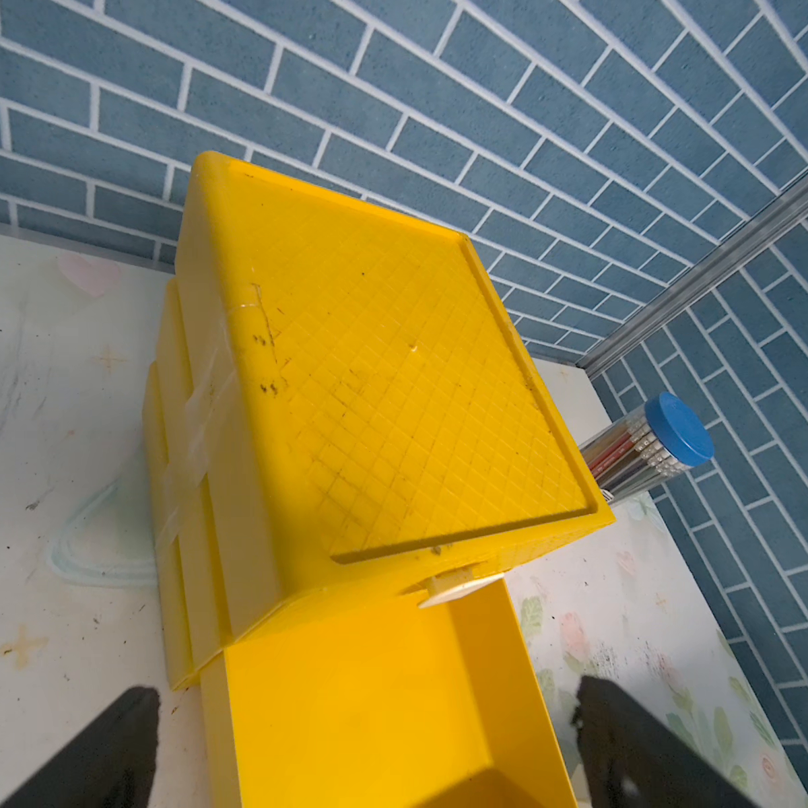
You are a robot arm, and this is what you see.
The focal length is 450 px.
Which way the blue cap @ x=675, y=425 moves to reach the yellow plastic drawer @ x=384, y=461, left or right in the image: left.
Against the blue cap @ x=675, y=425, in depth from the camera, the yellow plastic drawer @ x=384, y=461 is closer.
